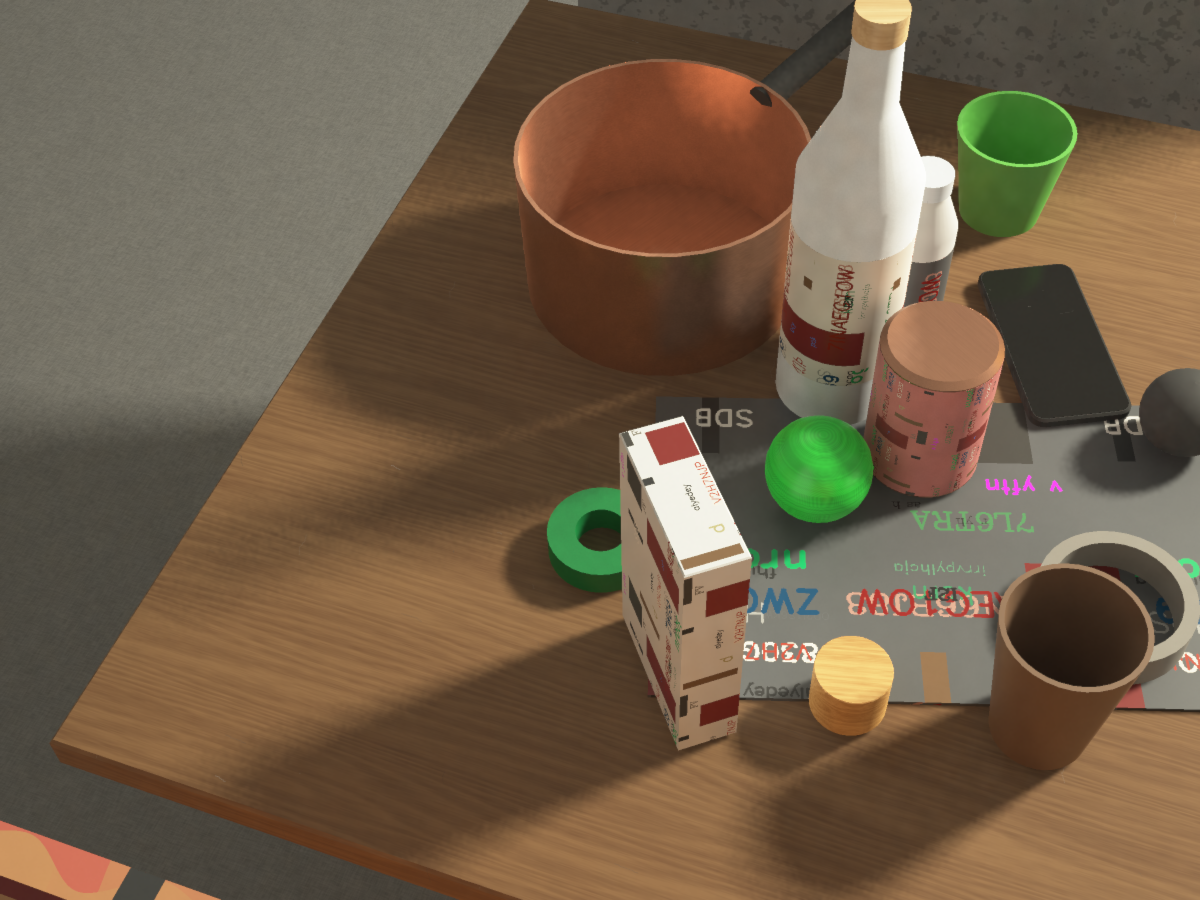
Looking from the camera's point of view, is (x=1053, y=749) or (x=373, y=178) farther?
(x=373, y=178)

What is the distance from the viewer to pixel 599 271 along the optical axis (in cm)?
103.1

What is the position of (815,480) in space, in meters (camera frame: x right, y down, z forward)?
(0.129, 0.018, 0.965)

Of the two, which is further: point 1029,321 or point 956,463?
point 1029,321

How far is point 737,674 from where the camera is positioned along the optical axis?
0.869m

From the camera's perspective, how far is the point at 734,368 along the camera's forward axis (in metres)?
1.101

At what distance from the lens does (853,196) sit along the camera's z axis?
91.4 cm

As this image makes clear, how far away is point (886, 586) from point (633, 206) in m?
0.375

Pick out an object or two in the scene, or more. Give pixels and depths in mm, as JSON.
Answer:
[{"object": "cup", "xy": [1065, 646], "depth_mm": 902}]

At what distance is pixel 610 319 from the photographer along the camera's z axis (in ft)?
3.489

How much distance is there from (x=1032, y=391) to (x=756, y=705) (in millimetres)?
302

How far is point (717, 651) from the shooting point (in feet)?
2.766

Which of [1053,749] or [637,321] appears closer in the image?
[1053,749]

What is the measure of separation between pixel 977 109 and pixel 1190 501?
1.078ft

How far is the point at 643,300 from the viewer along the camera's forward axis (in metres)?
1.040

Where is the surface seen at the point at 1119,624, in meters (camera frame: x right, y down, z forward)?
(0.279, 0.094, 0.863)

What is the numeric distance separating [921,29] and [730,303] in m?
0.502

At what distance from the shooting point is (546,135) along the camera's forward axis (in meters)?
1.126
